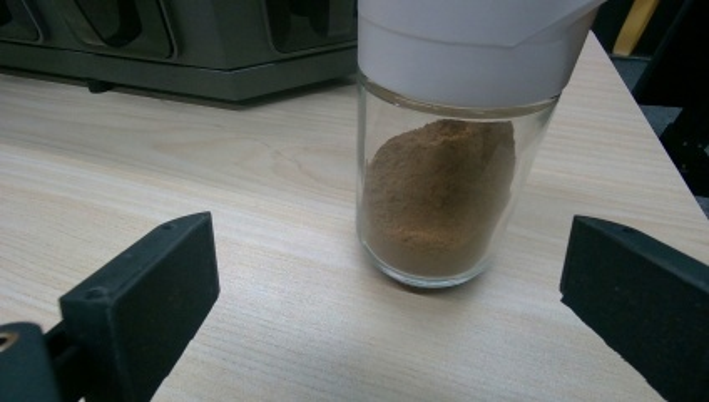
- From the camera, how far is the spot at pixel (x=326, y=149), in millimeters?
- 213 mm
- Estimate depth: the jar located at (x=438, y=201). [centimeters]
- 11.1 cm
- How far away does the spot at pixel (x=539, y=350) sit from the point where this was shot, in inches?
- 4.8 in
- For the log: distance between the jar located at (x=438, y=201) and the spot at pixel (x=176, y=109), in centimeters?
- 21.1 cm
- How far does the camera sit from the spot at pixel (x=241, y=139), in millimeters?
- 220 mm
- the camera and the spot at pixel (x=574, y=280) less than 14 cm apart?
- yep
